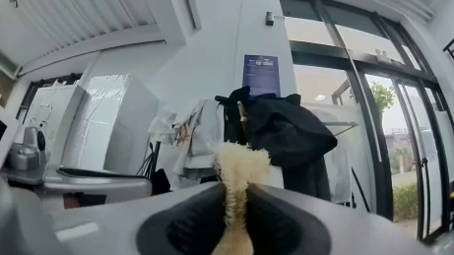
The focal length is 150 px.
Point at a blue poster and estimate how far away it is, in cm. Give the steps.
Pixel: (260, 69)
Endpoints: (244, 74), (279, 76)
Size in the image = √((279 − 244)² + (76 − 74)²) = 35 px
Real size ≈ 29.9 cm
Distance = focal length × real size / size in the image = 150 × 29.9 / 35 = 128.1 cm
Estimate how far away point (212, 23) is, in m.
1.592
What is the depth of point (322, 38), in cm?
207.5
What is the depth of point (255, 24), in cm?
155.3
